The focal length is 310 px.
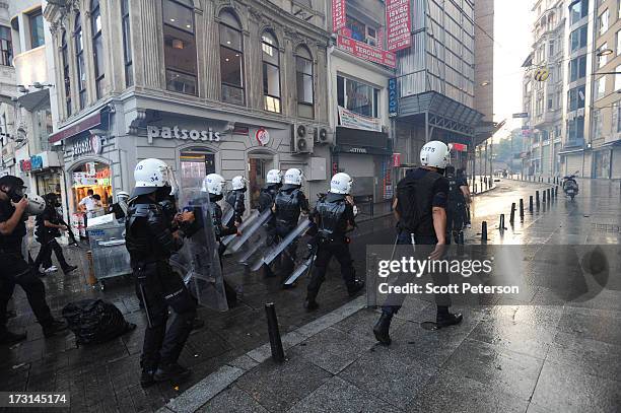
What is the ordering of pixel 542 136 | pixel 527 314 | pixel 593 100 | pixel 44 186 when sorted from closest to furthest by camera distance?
pixel 527 314 → pixel 44 186 → pixel 593 100 → pixel 542 136

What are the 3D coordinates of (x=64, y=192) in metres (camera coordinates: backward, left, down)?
(-13.05, 10.31, -0.60)

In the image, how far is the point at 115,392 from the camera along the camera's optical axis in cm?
281

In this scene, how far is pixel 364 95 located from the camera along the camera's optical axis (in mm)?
18453

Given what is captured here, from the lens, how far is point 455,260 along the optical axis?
21.6ft

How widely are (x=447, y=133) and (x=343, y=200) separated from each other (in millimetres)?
24791

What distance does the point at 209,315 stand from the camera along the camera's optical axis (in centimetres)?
440

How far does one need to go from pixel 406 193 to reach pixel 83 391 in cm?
372

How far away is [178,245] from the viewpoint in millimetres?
2893

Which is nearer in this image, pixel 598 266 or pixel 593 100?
pixel 598 266

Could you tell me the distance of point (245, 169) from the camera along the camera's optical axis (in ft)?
39.4

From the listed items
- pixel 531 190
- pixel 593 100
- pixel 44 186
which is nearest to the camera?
pixel 44 186

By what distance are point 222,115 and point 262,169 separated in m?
2.98

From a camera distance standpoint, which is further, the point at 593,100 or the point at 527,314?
the point at 593,100

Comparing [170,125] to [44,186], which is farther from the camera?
[44,186]

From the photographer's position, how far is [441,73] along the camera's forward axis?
64.8 ft

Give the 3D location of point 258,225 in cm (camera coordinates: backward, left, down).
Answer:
(-669, 112, 41)

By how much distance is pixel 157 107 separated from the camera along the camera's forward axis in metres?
9.16

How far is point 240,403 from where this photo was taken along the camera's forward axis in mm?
2557

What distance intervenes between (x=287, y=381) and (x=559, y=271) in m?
5.32

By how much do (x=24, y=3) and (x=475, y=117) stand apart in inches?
1157

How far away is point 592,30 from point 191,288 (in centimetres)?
5010

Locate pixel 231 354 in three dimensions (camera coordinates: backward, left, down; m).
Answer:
(-3.34, 0.84, 1.59)
